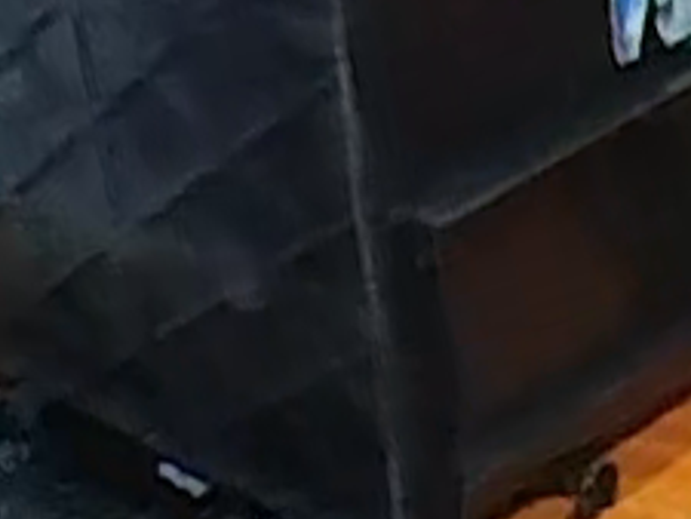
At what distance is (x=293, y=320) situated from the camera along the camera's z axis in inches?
23.89

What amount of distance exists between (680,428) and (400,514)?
153 mm

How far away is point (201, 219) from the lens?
635 mm

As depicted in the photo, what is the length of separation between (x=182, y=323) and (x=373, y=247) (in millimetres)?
123

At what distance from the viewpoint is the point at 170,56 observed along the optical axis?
1.972 ft

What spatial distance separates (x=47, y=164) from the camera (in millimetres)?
686

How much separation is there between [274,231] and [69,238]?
121mm

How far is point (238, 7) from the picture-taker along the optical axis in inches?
22.91

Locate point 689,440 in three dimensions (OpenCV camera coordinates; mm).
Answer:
(138, 73, 707)

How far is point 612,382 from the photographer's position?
0.666 m

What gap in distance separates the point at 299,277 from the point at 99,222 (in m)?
0.104

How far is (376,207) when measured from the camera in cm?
55.4

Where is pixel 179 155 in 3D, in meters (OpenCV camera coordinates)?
(-0.058, -0.037, 0.628)

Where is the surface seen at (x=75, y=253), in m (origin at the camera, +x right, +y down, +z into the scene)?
(-0.104, -0.002, 0.687)

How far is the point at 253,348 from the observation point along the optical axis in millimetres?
630

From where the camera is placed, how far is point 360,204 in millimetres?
556
